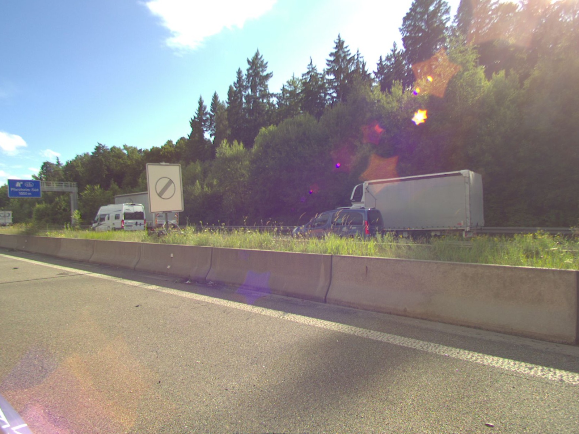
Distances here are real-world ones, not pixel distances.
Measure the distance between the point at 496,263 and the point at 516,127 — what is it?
21093 millimetres

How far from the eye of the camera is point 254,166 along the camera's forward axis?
115ft

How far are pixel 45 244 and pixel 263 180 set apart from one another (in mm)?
20985

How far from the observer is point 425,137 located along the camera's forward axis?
85.0ft

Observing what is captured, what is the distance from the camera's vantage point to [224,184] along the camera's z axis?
131ft

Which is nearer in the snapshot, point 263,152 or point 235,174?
point 263,152

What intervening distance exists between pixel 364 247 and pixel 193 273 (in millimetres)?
4415

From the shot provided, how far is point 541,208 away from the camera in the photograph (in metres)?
24.3

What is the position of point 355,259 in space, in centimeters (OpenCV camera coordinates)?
(114, 72, 636)

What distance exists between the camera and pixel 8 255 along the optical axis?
17.3 metres

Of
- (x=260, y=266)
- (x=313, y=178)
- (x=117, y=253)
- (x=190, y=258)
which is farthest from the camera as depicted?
(x=313, y=178)

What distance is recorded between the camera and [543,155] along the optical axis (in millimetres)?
22526

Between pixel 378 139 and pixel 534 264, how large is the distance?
77.3ft

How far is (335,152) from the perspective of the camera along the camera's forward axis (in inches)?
1199

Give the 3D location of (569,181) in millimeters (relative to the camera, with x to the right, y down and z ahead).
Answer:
(16128, -2015, 21463)

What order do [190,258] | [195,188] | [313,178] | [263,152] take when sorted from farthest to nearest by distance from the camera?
[195,188]
[263,152]
[313,178]
[190,258]

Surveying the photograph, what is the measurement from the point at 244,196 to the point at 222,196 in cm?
273

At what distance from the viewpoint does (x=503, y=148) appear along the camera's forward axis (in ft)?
74.9

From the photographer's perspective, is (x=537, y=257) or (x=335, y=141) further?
(x=335, y=141)

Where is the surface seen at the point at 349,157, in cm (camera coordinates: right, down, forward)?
(496, -481, 3023)

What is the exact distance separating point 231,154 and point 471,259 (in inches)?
1493

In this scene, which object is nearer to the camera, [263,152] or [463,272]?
[463,272]

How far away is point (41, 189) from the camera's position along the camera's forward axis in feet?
205
